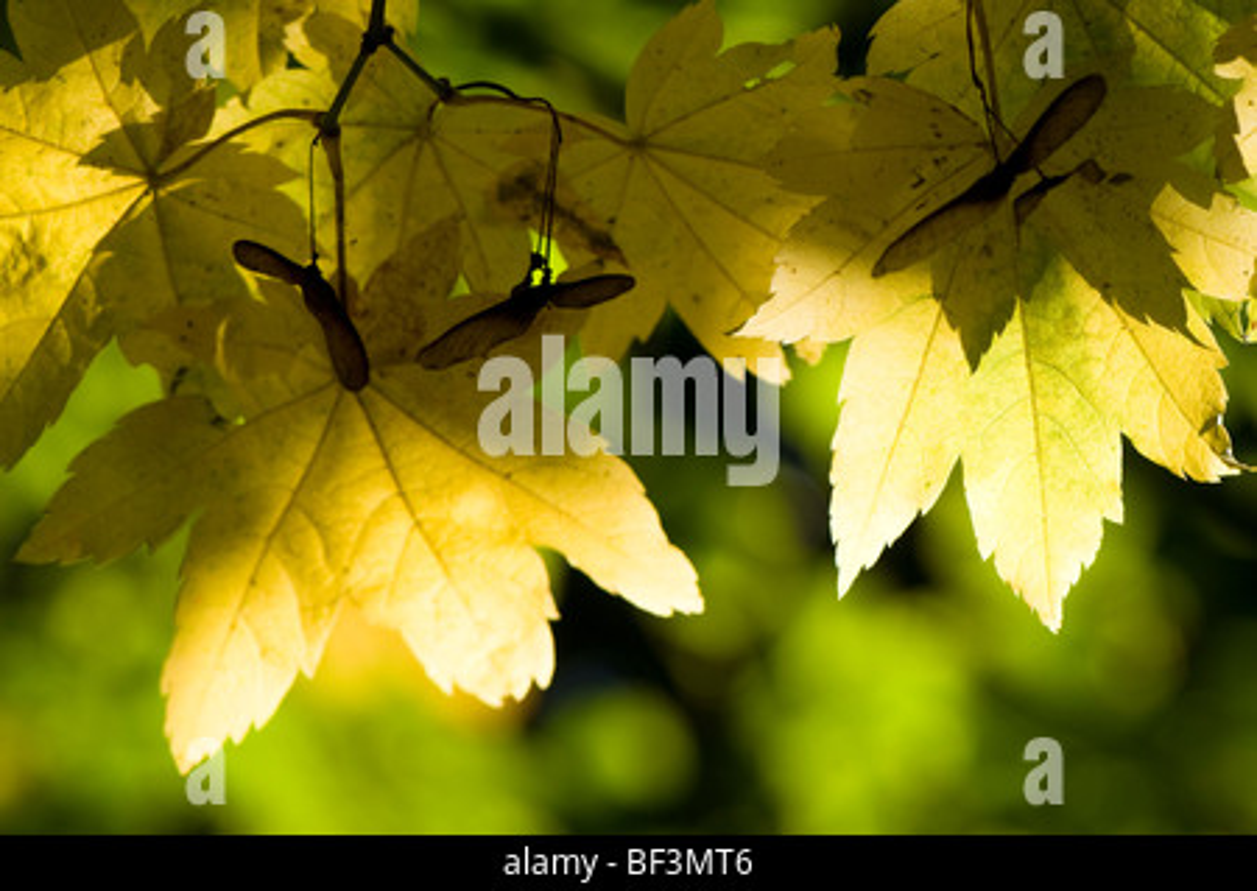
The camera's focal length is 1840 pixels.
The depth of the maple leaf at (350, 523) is twenty-seven centimetres.
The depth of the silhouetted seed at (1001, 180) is twenty-four centimetres.
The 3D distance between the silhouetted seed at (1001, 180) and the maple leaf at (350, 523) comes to ten centimetres.
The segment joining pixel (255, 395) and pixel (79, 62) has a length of five centimetres.
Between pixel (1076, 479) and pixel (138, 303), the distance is fourteen centimetres.
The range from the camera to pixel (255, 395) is twenty-seven centimetres.
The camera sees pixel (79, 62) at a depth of twenty-seven centimetres.
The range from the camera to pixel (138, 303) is twenty-seven centimetres.
